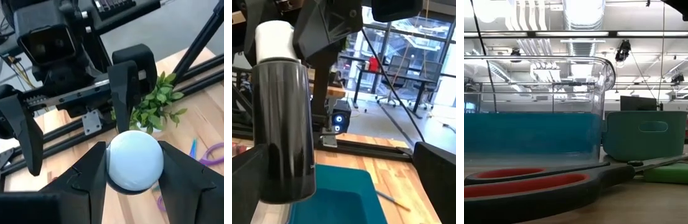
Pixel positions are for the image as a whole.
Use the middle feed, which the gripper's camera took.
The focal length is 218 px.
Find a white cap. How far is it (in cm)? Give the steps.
Location: (275, 40)
Edges: (255, 42), (291, 39)
Size in pixels = sqrt((291 - 255)^2 + (42 - 39)^2) = 36 px
Real size ≈ 2.1 cm
Distance from the camera = focal length * real size / size in pixels = 218 * 2.1 / 36 = 12.7 cm
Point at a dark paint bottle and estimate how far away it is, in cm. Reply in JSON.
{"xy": [284, 126], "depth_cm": 10.5}
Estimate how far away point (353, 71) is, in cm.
453.0
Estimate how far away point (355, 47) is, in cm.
440.9
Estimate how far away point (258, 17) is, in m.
0.14
